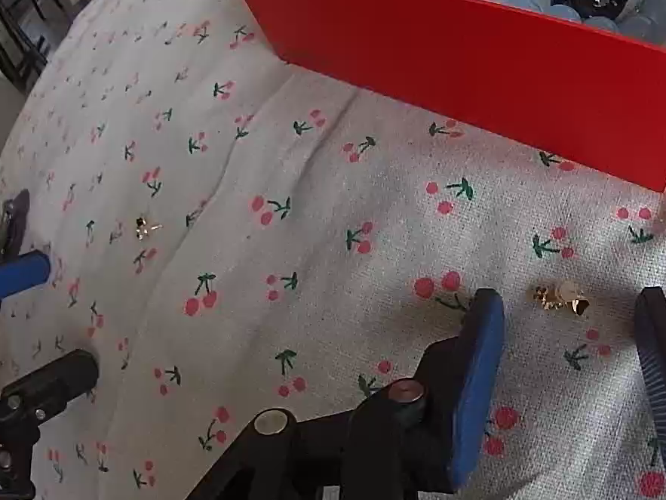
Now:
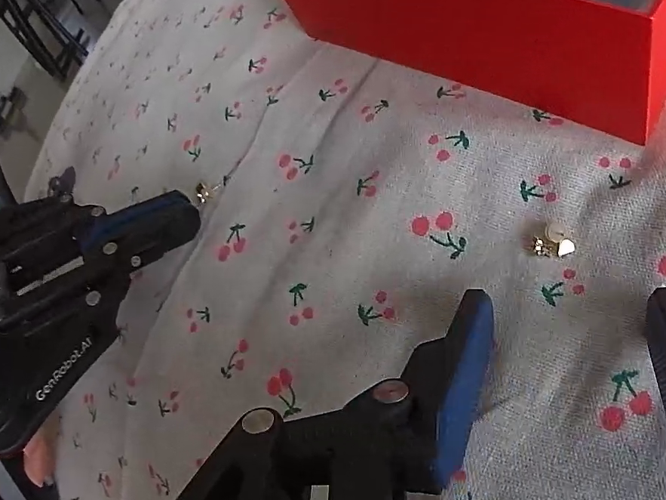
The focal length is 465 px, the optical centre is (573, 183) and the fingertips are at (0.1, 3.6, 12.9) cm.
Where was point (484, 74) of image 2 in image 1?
[486, 111]
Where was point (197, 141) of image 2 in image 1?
[157, 174]
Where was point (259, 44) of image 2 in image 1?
[225, 67]
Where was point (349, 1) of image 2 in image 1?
[331, 22]
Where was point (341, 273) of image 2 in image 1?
[335, 341]
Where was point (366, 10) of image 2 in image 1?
[351, 35]
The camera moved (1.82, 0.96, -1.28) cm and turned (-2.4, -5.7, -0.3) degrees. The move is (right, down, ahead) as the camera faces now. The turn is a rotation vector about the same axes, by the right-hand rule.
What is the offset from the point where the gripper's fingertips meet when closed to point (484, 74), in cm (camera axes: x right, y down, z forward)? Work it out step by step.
In image 1: (486, 111)
Lens distortion: small
Without the rotation = (486, 111) rotated by (2.4, 5.7, 0.3) degrees = (533, 92)
Parallax in x = 533 - 484 = 49 px
Pixels from centre = 533 - 573 = -40 px
Depth = (focal length · move right - pixels from centre · move ahead) / parallax = (465 · 1.82 - (-40) · (-1.28)) / 49 = (846.3 - 51.2) / 49 = 795.1 / 49 = 16.2 cm
Right of the camera = (x - centre x) · depth / focal length = (484 - 573) · 16.2 / 465 = -3.1 cm
Down from the camera = (y - centre y) · depth / focal length = (74 - 183) · 16.2 / 465 = -3.8 cm
Offset = (right, down, depth) - fingertips = (-3.1, -3.8, 16.2) - (0.1, 3.6, 12.9) = (-3.2, -7.4, 3.3) cm
Between the fingers? no
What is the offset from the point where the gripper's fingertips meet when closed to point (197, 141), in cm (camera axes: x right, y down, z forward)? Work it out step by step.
In image 1: (157, 174)
Lens distortion: too large to triangulate
Depth by eye ≈ 17.3 cm
Right of the camera ≈ -18.6 cm
Down from the camera ≈ -2.1 cm
Offset = (right, down, depth) - fingertips = (-18.6, -2.1, 17.3) - (0.1, 3.6, 12.9) = (-18.7, -5.7, 4.4) cm
Between the fingers? no
